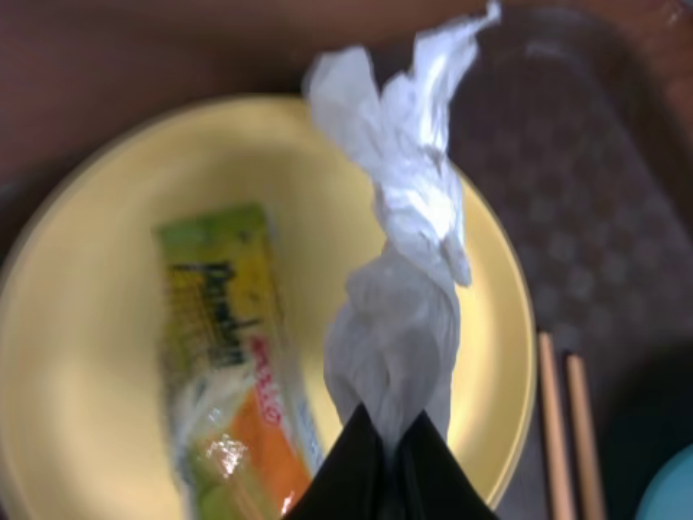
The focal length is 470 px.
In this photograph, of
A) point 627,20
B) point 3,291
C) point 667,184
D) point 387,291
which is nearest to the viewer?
point 387,291

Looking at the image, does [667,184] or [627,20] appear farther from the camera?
[627,20]

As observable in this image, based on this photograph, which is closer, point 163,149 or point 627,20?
point 163,149

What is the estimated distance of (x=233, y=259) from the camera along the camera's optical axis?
0.618 ft

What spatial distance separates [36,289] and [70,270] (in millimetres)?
12

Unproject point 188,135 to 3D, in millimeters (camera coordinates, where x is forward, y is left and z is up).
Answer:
(185, 60, 48)

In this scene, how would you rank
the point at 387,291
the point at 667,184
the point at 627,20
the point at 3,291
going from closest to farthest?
the point at 387,291 < the point at 3,291 < the point at 667,184 < the point at 627,20

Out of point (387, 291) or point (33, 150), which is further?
point (33, 150)

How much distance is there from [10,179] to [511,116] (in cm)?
21.8

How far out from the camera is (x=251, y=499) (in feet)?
0.560

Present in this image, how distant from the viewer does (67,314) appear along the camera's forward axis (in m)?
0.178

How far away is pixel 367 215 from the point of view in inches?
7.66

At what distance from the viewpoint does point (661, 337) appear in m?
0.191

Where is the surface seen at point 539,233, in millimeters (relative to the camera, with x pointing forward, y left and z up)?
(201, -85, 12)

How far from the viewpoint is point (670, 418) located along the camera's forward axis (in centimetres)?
18.4

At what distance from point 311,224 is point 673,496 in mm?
165

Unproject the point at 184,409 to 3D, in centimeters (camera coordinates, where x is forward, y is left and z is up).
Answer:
(18.0, 6.0, -5.6)

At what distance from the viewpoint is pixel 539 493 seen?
0.178 meters

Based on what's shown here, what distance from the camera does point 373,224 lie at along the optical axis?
0.194 m

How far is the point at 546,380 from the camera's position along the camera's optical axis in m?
0.183

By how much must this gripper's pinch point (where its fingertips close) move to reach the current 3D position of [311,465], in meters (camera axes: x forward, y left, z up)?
(0.080, 0.020, -0.042)

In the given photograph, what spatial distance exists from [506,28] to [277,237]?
0.147m

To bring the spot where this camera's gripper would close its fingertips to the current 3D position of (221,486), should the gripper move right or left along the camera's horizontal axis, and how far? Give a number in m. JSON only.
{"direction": "left", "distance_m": 0.052}

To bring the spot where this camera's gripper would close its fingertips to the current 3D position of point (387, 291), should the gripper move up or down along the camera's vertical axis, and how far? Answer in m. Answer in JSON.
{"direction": "up", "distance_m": 0.027}

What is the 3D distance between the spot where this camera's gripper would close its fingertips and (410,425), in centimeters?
2.1
